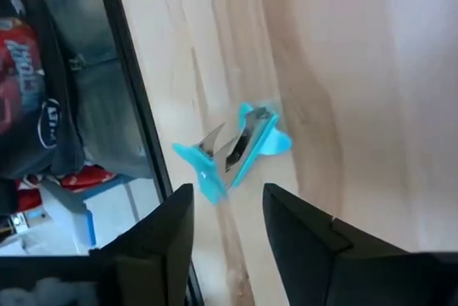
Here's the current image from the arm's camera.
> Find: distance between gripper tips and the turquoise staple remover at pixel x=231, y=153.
3.2 cm
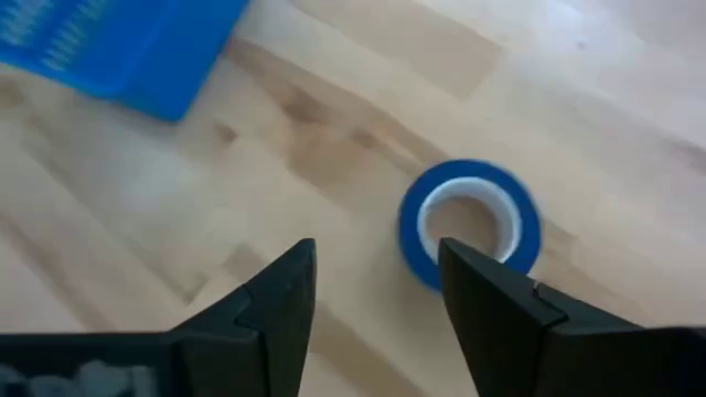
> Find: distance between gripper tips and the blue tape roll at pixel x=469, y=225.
9.2 cm
